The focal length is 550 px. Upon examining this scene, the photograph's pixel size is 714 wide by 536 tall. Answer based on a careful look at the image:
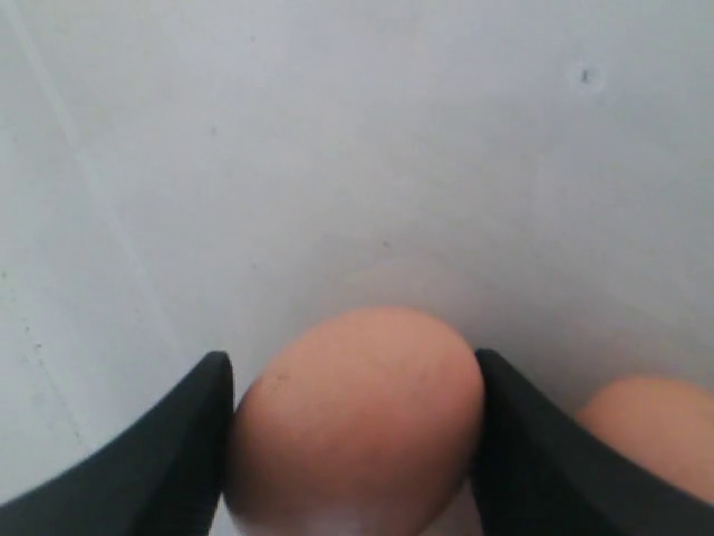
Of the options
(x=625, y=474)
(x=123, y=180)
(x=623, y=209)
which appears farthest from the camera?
(x=123, y=180)

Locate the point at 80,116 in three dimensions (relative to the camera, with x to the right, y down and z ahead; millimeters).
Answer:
(-66, -31, 134)

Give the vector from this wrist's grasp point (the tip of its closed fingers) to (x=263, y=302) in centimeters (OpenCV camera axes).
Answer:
(-2.1, -1.8, 1.0)

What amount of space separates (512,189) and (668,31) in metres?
0.040

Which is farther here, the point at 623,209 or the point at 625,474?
the point at 623,209

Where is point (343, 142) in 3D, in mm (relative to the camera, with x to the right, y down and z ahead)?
(-3, -23, 121)

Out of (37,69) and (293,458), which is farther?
(37,69)

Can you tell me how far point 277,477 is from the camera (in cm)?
8.3

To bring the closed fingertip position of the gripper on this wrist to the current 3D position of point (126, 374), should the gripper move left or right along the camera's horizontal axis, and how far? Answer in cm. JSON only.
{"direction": "left", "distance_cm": 5.8}

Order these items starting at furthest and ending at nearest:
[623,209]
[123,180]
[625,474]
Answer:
[123,180] → [623,209] → [625,474]

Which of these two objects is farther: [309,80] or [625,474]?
[309,80]

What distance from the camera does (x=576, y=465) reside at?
0.075 metres

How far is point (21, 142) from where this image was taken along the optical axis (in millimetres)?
138

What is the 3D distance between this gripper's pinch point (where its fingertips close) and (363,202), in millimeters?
41

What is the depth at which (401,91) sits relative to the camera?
11.7 cm

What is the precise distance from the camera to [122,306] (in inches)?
5.46

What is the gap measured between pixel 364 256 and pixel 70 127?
0.257ft

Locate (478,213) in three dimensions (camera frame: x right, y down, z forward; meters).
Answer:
(0.026, -0.007, 0.117)

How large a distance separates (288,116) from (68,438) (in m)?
0.102

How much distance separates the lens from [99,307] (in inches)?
5.52

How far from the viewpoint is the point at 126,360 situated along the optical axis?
0.141 meters

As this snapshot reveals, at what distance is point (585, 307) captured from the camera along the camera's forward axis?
0.376ft

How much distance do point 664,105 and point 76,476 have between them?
4.53 inches

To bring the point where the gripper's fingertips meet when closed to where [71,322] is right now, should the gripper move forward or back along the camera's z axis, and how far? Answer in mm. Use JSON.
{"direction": "forward", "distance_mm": 22}

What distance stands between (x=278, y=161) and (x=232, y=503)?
7.7cm

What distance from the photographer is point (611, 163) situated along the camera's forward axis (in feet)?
0.360
